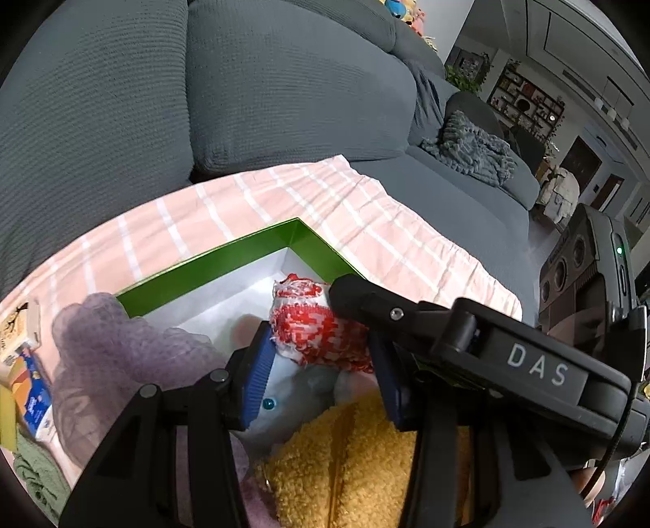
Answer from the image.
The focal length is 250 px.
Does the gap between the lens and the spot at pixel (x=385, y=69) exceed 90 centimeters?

No

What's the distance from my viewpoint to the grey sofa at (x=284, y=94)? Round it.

31 centimeters

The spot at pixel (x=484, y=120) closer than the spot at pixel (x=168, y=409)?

No

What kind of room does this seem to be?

It looks like a living room, with a large cushioned couch and wall shelves in the background.

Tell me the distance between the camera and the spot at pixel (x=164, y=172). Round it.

25 centimeters

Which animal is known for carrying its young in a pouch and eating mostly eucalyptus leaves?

The koala carries its young in a pouch and feeds mostly on eucalyptus leaves.

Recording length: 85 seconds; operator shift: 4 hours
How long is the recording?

85 seconds

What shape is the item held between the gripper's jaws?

It is a rounded, slightly elongated lump with a crinkled surface.

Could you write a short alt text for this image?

A black gripper holds a crinkly red and white item above a green-rimmed box in a living room.

